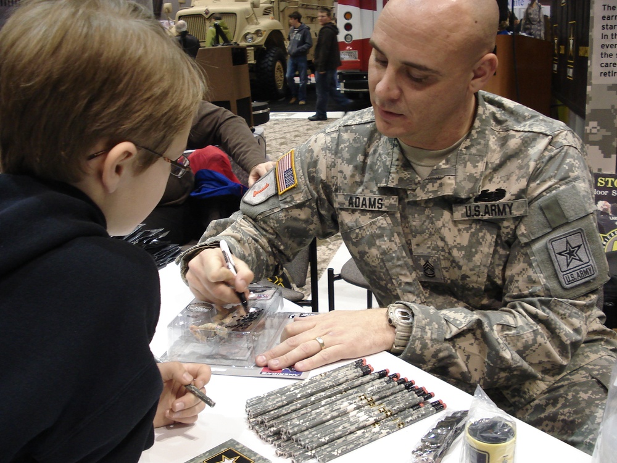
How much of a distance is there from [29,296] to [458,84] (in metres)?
1.15

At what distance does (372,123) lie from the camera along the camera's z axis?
1.69 meters

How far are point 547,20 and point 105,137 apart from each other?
6006mm

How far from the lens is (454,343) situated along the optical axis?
1.31 metres

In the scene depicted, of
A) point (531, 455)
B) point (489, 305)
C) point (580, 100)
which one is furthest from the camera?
point (580, 100)

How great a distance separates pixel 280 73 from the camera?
9.80 meters

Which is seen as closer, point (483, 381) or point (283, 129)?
point (483, 381)

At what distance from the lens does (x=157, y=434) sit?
104cm

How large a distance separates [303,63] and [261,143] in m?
6.09

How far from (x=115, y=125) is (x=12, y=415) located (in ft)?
1.16

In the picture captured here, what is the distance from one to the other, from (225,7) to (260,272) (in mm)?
7743

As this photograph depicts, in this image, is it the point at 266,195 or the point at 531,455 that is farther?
the point at 266,195

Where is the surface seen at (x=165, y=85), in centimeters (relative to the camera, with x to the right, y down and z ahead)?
(-19, -19, 76)

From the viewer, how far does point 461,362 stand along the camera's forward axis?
4.30 feet

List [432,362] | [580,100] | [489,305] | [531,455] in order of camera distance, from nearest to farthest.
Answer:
1. [531,455]
2. [432,362]
3. [489,305]
4. [580,100]

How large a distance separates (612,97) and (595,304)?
2.16 m

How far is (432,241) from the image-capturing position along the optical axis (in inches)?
61.0

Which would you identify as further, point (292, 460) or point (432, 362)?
point (432, 362)

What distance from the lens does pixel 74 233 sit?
66 centimetres

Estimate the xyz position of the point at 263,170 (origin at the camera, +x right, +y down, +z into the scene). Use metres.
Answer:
(-0.19, -0.25, 2.38)

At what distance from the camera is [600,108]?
10.3 feet

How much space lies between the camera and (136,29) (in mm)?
734

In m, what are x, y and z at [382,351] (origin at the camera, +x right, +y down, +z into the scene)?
(0.16, 0.26, 1.26)
